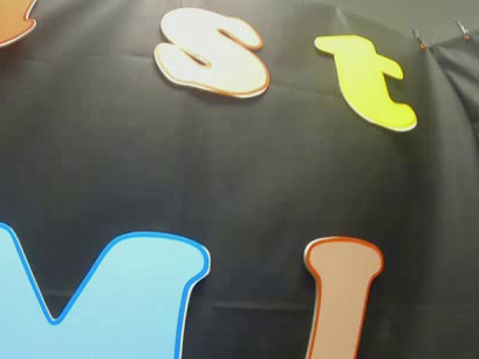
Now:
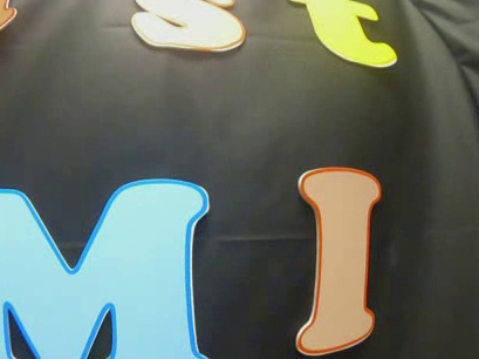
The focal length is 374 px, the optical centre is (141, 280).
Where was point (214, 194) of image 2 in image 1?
[217, 254]
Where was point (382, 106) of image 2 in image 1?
[395, 172]
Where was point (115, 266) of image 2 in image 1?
[101, 322]
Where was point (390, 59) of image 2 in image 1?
[410, 123]
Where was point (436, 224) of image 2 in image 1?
[430, 297]
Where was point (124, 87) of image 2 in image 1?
[137, 124]
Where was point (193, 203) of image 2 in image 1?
[193, 264]
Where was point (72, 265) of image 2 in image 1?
[55, 315]
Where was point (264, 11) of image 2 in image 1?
[290, 57]
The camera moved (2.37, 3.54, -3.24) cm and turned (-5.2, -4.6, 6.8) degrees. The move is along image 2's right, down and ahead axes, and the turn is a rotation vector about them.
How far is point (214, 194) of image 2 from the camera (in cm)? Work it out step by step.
Match in image 1: (217, 254)
Lens distortion: too large to triangulate
Depth by eye ≈ 46.1 cm
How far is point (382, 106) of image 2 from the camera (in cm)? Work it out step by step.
Match in image 1: (395, 172)
Lens distortion: too large to triangulate
Depth by eye ≈ 47.3 cm
